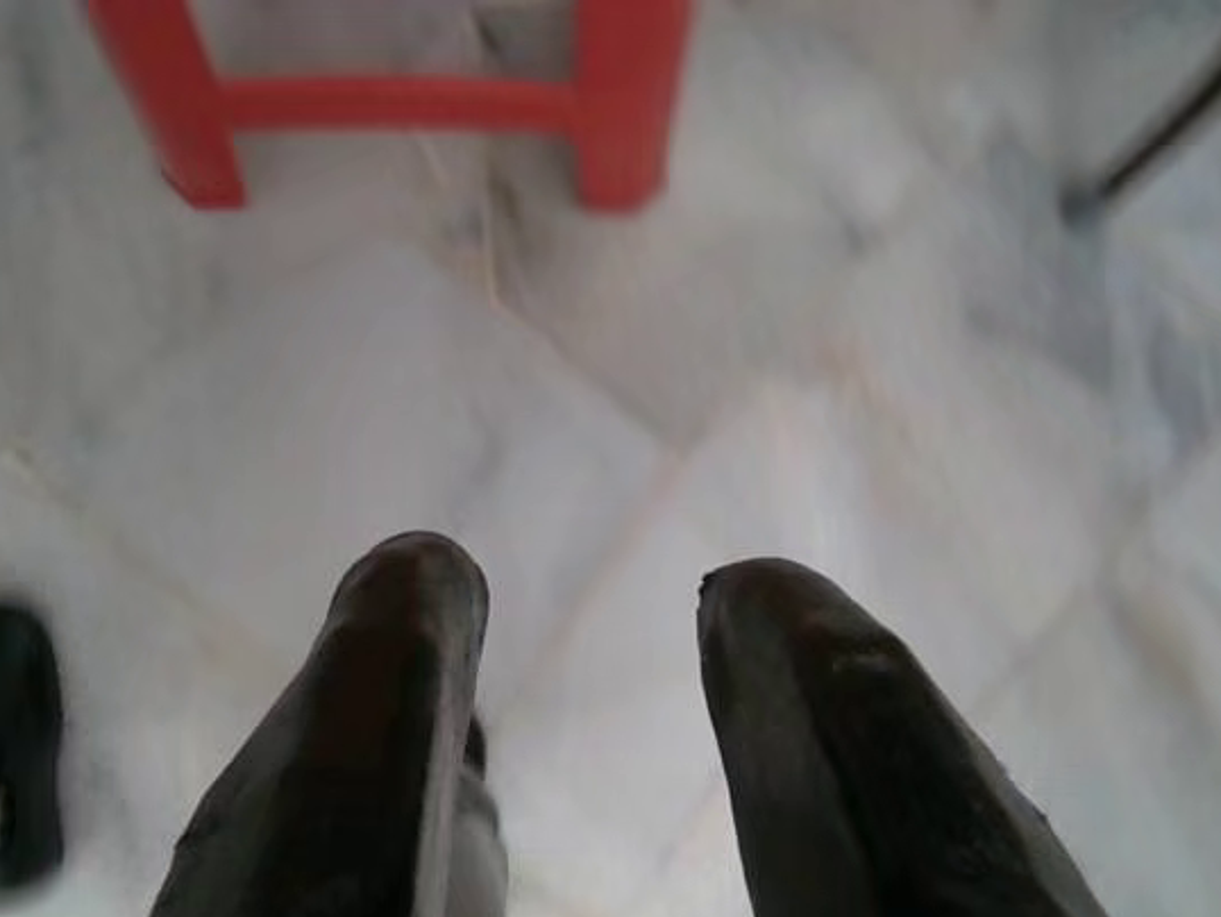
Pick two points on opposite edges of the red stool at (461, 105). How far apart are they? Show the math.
True size ≈ 29.4 cm
Edges: (135, 105), (672, 105)
Size in the image = 672 - 135 = 537 px
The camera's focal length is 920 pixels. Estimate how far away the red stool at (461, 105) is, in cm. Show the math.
Distance from the camera = focal length * true size / size in the image = 920 * 29.4 / 537 = 50.4 cm
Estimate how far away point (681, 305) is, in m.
0.654
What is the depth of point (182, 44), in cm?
45.5
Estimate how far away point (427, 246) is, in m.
0.642
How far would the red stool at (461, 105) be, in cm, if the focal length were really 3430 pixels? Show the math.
Distance from the camera = focal length * true size / size in the image = 3430 * 29.4 / 537 = 187.8 cm
